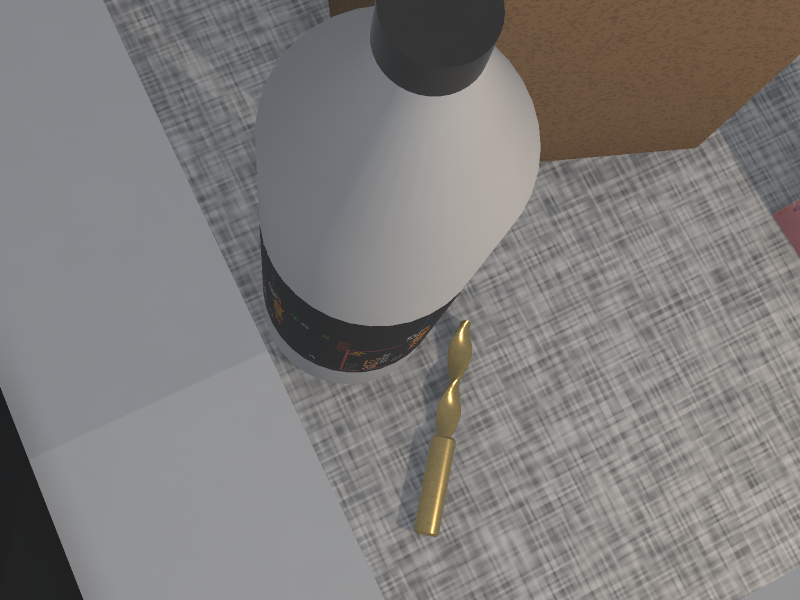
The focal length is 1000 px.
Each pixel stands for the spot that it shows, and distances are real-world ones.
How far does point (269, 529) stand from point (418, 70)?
3.510ft

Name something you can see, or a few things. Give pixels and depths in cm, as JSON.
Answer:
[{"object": "bottle", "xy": [386, 178], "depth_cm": 26.8}]

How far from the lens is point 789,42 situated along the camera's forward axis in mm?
447

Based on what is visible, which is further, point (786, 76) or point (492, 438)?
point (786, 76)

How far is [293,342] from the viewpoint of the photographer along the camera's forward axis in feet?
1.52

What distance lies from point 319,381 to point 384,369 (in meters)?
0.04

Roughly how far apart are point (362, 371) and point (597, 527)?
0.15 m

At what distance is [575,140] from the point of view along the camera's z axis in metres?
0.54

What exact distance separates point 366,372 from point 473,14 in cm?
27.7

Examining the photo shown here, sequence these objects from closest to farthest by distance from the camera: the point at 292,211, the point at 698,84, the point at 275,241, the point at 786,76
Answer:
the point at 292,211 < the point at 275,241 < the point at 698,84 < the point at 786,76

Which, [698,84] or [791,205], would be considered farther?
[791,205]

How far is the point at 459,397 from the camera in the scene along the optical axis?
0.52 meters

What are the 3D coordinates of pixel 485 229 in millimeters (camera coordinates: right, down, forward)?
(25, -21, 294)

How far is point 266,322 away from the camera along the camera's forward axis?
524 millimetres

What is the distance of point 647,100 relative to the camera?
19.38 inches

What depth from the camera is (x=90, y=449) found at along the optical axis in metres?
1.23

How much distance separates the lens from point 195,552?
1216mm

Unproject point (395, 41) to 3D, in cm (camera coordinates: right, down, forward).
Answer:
(-0.1, -5.9, 22.7)
